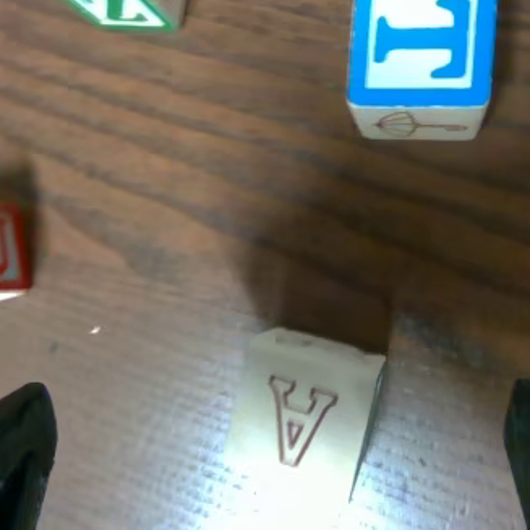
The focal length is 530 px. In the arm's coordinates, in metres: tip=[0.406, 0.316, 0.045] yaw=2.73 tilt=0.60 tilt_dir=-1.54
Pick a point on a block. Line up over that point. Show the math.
Block: pixel (307, 409)
Where the gripper would land: (298, 405)
Offset right in the image: about 0.001 m
Offset up in the image: about -0.001 m
Image right, in the arm's axes = (cos(yaw), sin(yaw)) = (cos(2.73), sin(2.73)) = (-0.916, 0.400)
Image up, in the arm's axes = (-sin(yaw), cos(yaw)) = (-0.400, -0.916)
Move = offset right * image right + offset up * image up = 0.001 * (-0.916, 0.400) + (-0.001) * (-0.400, -0.916) = (-0.001, 0.001) m
Goal = tip + move = (0.406, 0.316) + (-0.001, 0.001) = (0.405, 0.317) m
Length of the move = sqrt((-0.001)^2 + 0.001^2) = 0.001 m
Lined up to begin with (within 0.02 m)? 0.001 < 0.02, so yes
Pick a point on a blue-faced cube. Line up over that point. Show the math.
Blue-faced cube: pixel (422, 44)
Where the gripper would land: (298, 405)
Offset right in the image: about 0.028 m
Offset up in the image: about 0.078 m
Image right, in the arm's axes = (cos(yaw), sin(yaw)) = (cos(2.73), sin(2.73)) = (-0.916, 0.400)
Image up, in the arm's axes = (-sin(yaw), cos(yaw)) = (-0.400, -0.916)
Move = offset right * image right + offset up * image up = 0.028 * (-0.916, 0.400) + 0.078 * (-0.400, -0.916) = (-0.057, -0.060) m
Goal = tip + move = (0.406, 0.316) + (-0.057, -0.060) = (0.349, 0.256) m
Length of the move = sqrt((-0.057)^2 + (-0.060)^2) = 0.083 m
Lined up to begin with (within 0.02 m)? 0.083 >= 0.02, so no
